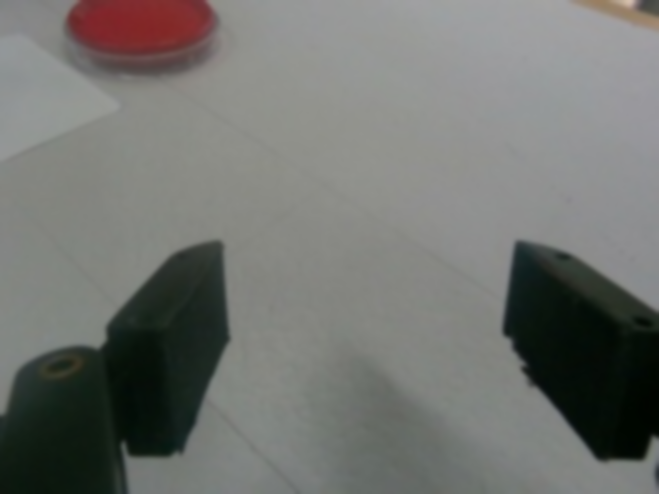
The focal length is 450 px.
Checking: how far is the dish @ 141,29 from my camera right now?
about 23.0 cm
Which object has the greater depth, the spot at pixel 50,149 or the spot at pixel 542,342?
the spot at pixel 50,149
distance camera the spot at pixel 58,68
about 22.4 cm
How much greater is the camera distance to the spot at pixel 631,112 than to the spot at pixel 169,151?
about 5.6 cm
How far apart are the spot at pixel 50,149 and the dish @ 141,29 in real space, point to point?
about 8.6 cm
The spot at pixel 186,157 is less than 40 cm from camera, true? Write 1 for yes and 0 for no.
1
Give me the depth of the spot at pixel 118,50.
about 21.8 cm
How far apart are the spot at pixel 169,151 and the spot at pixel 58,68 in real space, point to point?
about 9.0 cm
